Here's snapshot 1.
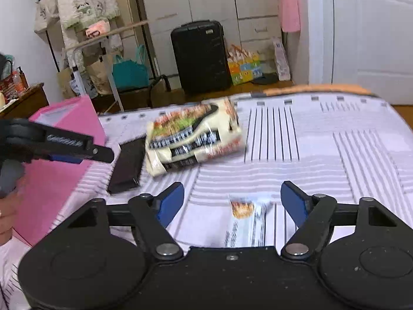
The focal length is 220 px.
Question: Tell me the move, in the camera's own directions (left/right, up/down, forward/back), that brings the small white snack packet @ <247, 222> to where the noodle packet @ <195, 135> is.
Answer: 64 mm to the left; 88 mm up; 84 mm forward

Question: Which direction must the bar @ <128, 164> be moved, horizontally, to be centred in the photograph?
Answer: right

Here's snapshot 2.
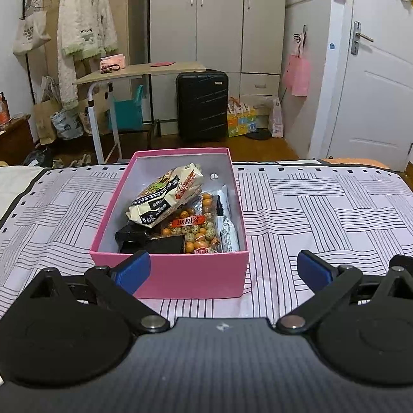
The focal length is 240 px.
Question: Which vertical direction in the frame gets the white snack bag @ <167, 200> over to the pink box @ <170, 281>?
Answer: down

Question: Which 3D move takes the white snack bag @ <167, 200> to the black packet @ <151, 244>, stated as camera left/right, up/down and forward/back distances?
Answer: 20 mm to the left; 66 mm down; 28 mm back

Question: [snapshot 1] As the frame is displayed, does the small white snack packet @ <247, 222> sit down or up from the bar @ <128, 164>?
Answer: down

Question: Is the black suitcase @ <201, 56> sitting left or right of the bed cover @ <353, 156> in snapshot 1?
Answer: left

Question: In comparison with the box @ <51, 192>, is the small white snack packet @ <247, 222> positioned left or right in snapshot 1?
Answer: right

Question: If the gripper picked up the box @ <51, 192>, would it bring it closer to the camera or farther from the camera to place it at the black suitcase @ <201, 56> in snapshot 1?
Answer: farther

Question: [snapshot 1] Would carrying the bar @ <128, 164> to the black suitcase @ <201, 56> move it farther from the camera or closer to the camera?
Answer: farther

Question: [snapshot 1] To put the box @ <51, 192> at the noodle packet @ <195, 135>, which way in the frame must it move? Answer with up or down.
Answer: up

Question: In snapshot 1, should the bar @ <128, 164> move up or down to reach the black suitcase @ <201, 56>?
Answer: up

